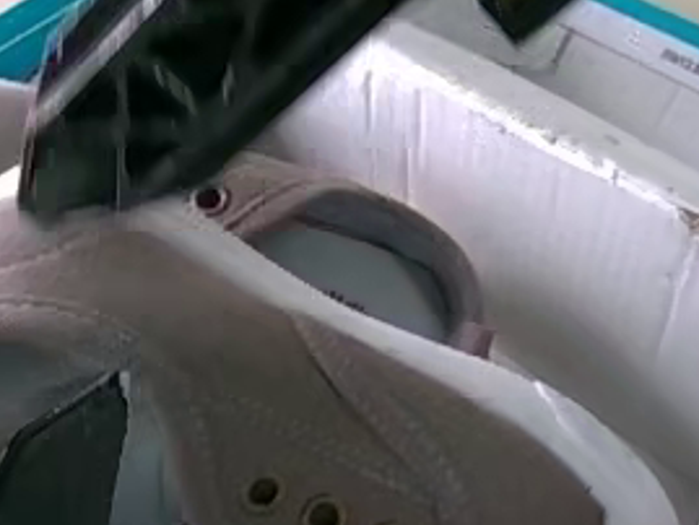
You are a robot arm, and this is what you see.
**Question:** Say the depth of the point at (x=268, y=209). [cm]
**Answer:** 21 cm.

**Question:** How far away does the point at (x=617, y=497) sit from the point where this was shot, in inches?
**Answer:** 7 in.

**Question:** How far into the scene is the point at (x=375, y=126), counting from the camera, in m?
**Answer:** 0.24 m.

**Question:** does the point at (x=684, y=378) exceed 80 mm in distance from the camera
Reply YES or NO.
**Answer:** YES.

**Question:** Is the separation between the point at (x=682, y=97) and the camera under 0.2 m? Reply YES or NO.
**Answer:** NO.

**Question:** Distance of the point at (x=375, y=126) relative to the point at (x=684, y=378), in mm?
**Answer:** 89 mm.

